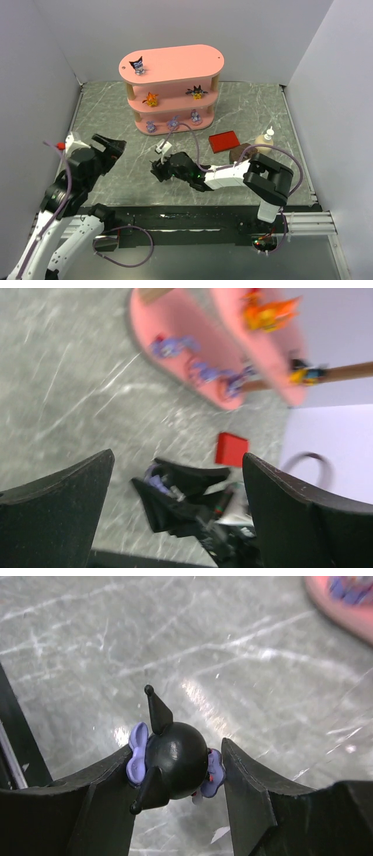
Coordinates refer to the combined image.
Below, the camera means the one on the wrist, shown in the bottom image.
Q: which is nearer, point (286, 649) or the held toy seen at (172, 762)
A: the held toy seen at (172, 762)
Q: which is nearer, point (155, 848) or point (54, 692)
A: point (155, 848)
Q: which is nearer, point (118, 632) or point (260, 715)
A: point (260, 715)
